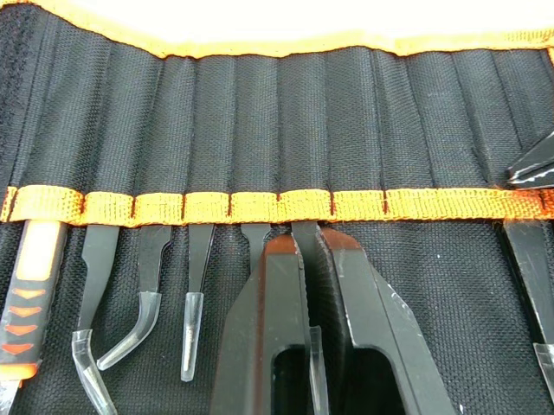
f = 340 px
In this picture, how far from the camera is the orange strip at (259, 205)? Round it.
11 cm
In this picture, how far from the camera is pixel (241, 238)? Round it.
10 cm
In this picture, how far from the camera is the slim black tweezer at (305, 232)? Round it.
10 cm
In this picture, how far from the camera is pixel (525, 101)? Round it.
12 cm
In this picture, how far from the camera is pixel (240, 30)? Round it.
13 cm
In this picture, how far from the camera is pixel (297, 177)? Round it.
11 cm
